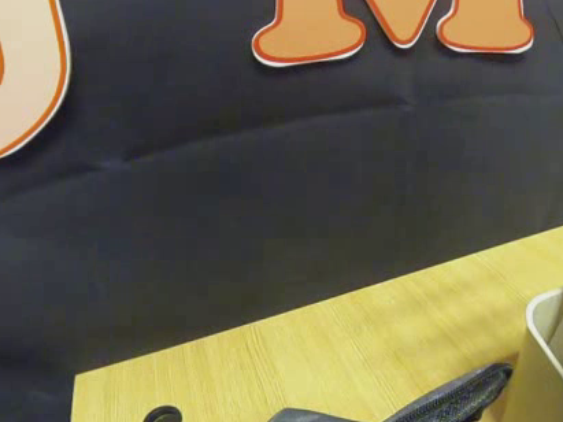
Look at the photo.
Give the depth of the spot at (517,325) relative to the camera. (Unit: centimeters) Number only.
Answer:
53.7
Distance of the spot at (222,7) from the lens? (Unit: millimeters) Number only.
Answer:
398
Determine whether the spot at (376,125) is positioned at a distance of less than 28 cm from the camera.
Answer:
No.
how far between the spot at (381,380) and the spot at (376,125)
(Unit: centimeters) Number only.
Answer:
36.4
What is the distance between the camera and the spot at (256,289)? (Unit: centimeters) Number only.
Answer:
60.8
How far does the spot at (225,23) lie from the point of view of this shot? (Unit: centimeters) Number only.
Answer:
40.9
